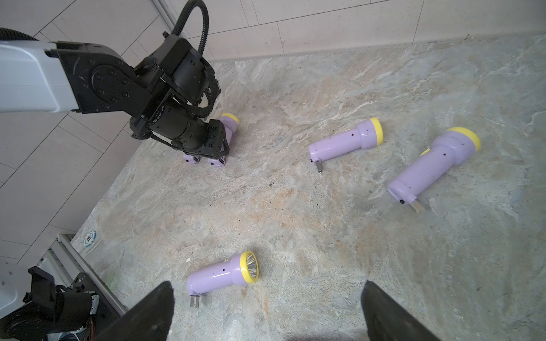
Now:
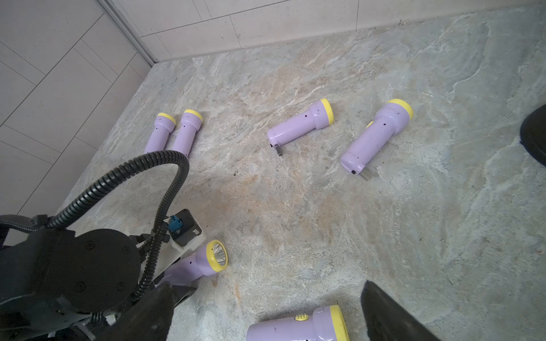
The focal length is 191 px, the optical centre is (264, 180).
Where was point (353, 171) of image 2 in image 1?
[402, 201]
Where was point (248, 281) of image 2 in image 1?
[279, 298]
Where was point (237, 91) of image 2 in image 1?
[278, 99]
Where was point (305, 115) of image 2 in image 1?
[352, 134]
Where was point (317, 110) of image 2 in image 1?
[366, 130]
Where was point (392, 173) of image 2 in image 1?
[446, 208]
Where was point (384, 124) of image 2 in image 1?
[444, 154]
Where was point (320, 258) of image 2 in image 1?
[356, 288]
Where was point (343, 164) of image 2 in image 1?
[390, 192]
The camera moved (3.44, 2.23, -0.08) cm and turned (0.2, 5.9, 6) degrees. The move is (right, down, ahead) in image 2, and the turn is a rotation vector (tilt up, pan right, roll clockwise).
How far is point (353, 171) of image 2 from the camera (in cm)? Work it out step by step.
Same point in image 1: (402, 201)
Lens distortion: small
Without the rotation = (402, 201) rotated by (-0.2, -5.9, -6) degrees = (375, 188)
Parallax in x = 375 - 353 = 22 px
Pixels from centre = 375 - 264 = 111 px
Depth = (focal length * move right - pixels from centre * move ahead) / parallax = (191 * 3.44 - 111 * (-0.08)) / 22 = (657.04 - (-8.88)) / 22 = 665.92 / 22 = 30.3 cm
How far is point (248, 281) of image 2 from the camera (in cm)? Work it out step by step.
Same point in image 1: (279, 298)
Lens distortion: small, but non-square pixels can throw off triangulation
Depth by eye ~ 29.9 cm
